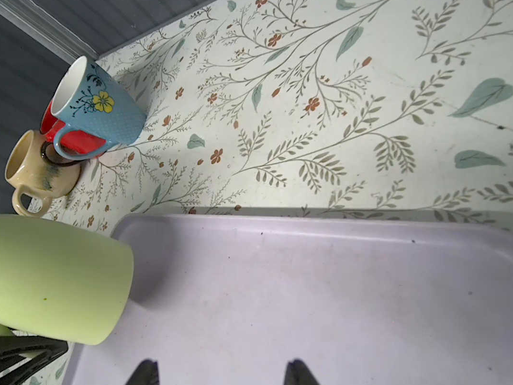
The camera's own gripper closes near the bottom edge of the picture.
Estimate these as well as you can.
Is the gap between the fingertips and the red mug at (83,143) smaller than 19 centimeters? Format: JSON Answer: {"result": false}
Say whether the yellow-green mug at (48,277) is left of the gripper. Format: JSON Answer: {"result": true}
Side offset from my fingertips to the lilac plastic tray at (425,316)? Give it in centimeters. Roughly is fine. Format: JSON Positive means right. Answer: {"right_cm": 11}
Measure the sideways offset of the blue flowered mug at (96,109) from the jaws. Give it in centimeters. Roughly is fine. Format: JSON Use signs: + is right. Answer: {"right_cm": -15}
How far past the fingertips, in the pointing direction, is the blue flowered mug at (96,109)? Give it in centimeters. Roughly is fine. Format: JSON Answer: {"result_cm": 34}
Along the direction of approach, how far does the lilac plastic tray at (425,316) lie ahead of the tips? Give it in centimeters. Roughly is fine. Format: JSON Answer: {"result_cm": 6}
